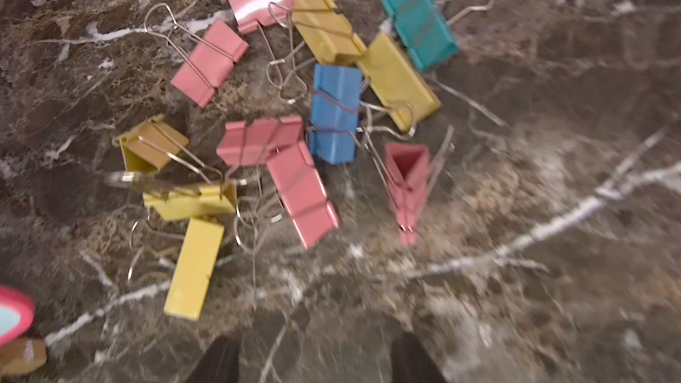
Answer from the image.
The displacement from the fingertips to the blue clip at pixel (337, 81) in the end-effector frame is 0.014 m right, 0.024 m up and 0.139 m forward.
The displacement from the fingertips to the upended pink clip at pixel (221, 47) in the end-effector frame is 0.060 m left, 0.031 m up and 0.186 m forward.
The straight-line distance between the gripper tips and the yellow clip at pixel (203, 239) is 0.137 m.
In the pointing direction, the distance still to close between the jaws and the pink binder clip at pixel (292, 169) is 0.118 m.
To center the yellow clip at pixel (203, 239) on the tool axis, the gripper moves 0.063 m left and 0.055 m down.
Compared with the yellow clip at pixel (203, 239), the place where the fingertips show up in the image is lower.
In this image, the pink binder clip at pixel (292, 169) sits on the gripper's left.
